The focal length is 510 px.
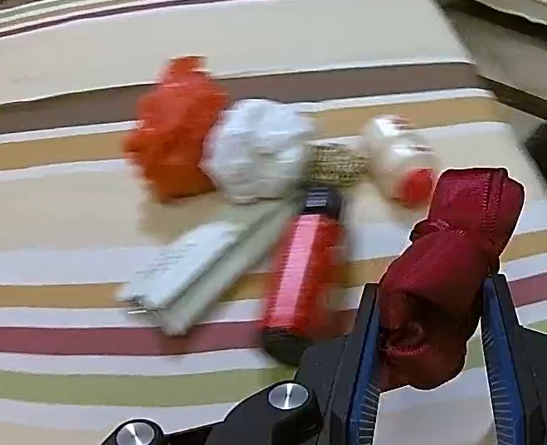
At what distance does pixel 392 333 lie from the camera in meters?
0.109

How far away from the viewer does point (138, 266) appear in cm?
20.8

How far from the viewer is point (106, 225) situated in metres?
0.225

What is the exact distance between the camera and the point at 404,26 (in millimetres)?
325

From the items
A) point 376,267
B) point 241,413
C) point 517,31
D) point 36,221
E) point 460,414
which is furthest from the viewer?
point 517,31

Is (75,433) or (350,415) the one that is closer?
(350,415)

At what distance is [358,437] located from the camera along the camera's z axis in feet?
0.254

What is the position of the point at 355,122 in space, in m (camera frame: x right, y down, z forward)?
(0.041, -0.051, 0.255)

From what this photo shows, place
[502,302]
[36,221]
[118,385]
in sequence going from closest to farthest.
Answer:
[502,302]
[118,385]
[36,221]

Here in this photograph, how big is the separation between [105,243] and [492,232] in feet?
0.537

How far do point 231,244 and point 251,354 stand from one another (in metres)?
0.044

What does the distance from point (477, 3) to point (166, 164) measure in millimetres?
1763

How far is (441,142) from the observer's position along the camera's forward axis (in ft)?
0.778

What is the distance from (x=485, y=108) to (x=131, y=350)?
21.3 centimetres

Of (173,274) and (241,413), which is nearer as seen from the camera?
(241,413)

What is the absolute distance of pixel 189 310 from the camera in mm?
182

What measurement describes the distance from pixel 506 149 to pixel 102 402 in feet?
0.698

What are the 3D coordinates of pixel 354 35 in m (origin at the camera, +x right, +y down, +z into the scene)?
(0.050, -0.124, 0.320)

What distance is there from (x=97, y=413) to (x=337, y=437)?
12.0cm

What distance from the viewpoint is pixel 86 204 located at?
23.5 cm

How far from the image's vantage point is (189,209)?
0.741 feet

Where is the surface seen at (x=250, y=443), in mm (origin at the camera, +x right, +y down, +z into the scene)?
(-5, 34, 73)

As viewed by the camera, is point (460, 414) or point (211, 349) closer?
point (460, 414)
